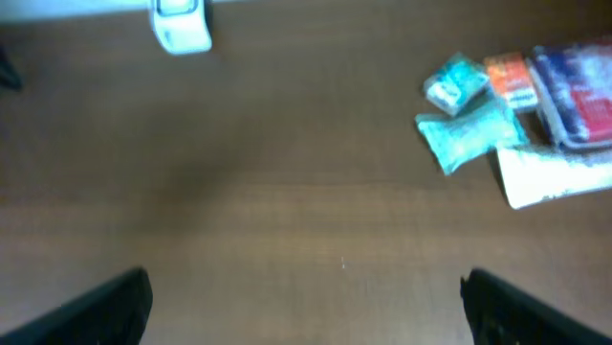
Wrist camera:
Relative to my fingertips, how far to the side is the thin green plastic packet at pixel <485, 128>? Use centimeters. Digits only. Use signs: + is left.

-23.8

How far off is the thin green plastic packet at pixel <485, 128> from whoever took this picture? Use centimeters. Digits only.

40.7

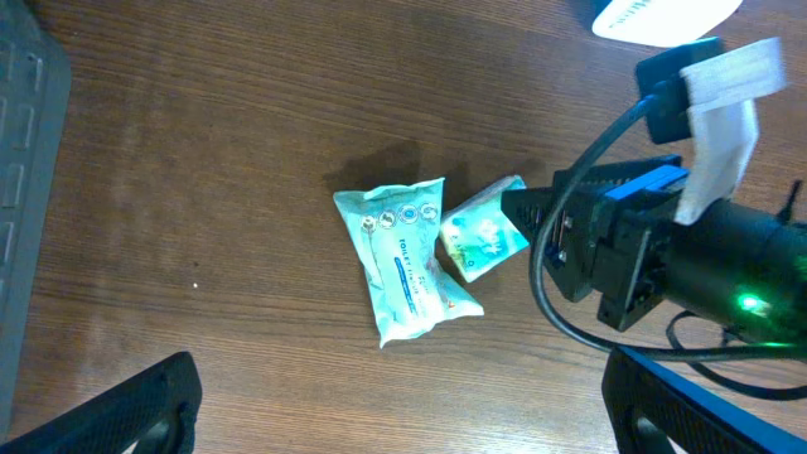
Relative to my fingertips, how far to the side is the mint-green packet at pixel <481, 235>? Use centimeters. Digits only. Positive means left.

-5.7

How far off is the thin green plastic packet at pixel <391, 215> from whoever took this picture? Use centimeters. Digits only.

29.5

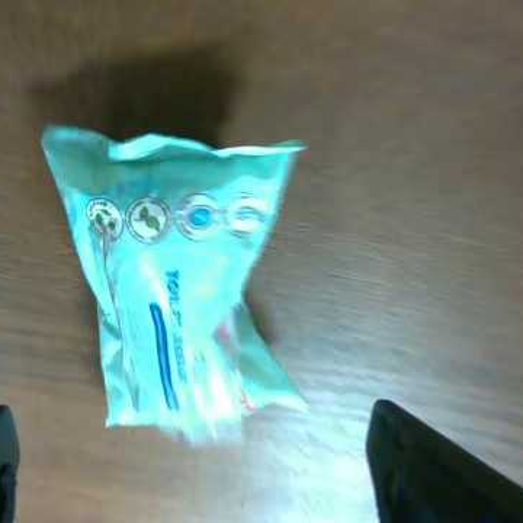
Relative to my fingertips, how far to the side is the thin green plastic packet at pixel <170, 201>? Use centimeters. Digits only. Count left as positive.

0.7

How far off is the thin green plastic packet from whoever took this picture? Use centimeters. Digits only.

14.3

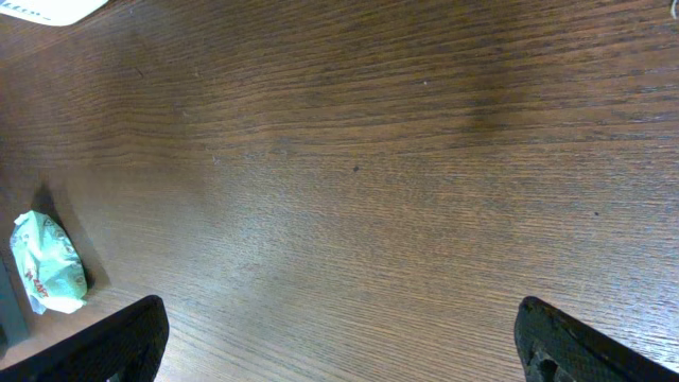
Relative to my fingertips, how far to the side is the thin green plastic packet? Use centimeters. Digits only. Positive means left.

30.8

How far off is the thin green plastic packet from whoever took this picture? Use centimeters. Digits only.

36.0

